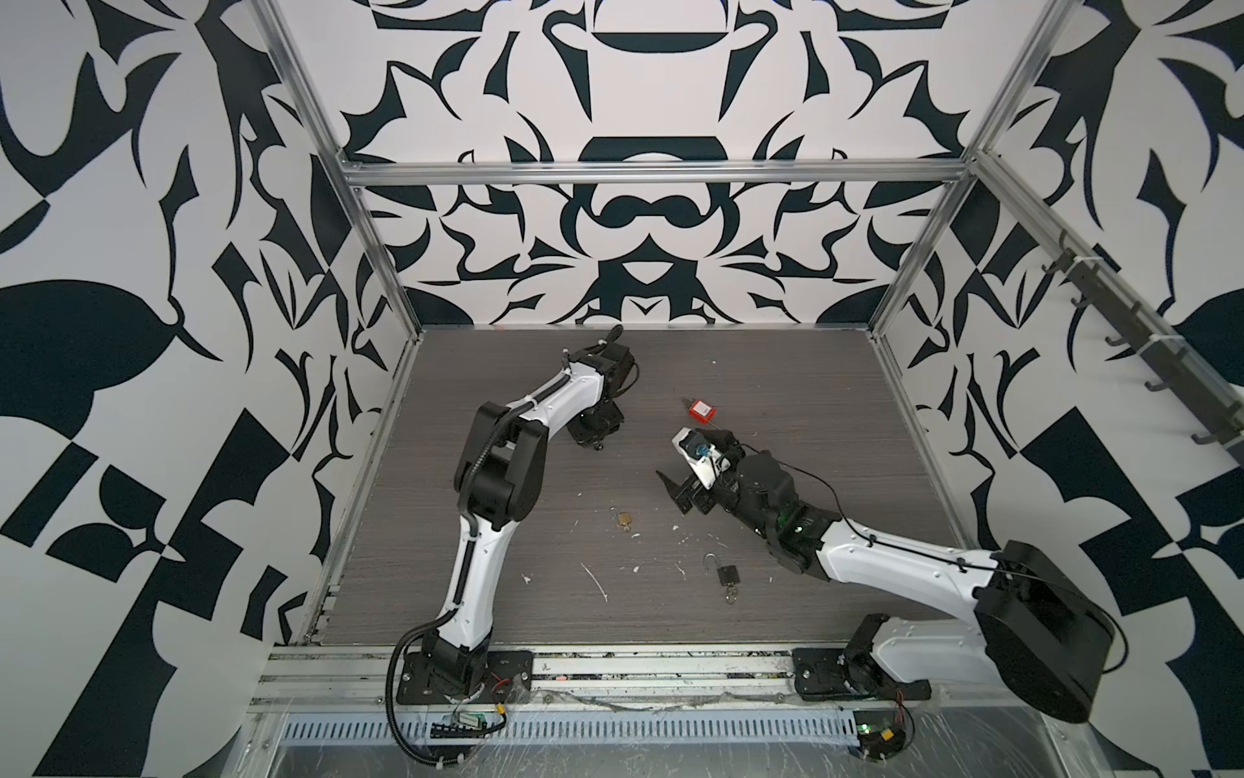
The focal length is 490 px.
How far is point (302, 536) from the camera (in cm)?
90.1
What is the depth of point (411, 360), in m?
1.223
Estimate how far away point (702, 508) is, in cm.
75.3
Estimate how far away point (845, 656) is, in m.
0.695
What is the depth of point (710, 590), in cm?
85.0
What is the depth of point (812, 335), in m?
1.265
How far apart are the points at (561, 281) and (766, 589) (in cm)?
78.9
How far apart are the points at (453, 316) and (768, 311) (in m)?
0.811
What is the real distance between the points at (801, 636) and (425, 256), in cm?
106.8
